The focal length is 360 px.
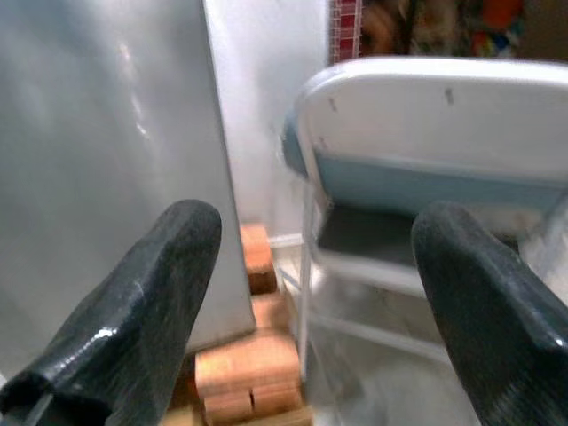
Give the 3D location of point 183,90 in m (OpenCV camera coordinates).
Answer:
(-0.131, -0.154, 0.466)

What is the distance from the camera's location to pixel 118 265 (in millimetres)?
68

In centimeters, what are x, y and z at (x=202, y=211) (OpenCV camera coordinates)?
(-2.2, 0.1, 9.5)

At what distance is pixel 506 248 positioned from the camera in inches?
2.92

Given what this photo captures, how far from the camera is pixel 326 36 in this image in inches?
38.45

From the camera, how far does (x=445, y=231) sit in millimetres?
87

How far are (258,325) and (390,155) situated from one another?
47.2cm

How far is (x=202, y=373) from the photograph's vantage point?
701 millimetres

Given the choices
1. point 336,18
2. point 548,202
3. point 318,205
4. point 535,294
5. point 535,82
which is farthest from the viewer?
point 336,18

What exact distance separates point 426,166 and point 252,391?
0.564 m

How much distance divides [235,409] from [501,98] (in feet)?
2.429

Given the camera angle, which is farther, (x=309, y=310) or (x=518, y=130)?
(x=309, y=310)

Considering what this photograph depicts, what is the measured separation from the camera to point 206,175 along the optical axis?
0.543 metres

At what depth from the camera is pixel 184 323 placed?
0.081m

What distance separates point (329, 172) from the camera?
25.02 inches

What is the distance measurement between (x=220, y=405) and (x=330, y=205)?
474mm

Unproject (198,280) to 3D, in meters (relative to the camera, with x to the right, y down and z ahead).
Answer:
(-0.022, 0.018, 0.090)

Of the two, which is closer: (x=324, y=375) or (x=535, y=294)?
(x=535, y=294)

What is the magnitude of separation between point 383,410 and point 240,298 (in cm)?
42.0

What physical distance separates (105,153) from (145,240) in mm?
462

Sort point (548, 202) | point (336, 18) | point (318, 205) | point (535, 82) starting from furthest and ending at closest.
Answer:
point (336, 18), point (318, 205), point (548, 202), point (535, 82)

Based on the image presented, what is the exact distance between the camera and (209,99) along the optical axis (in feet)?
1.590

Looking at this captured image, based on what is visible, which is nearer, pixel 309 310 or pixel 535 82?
pixel 535 82
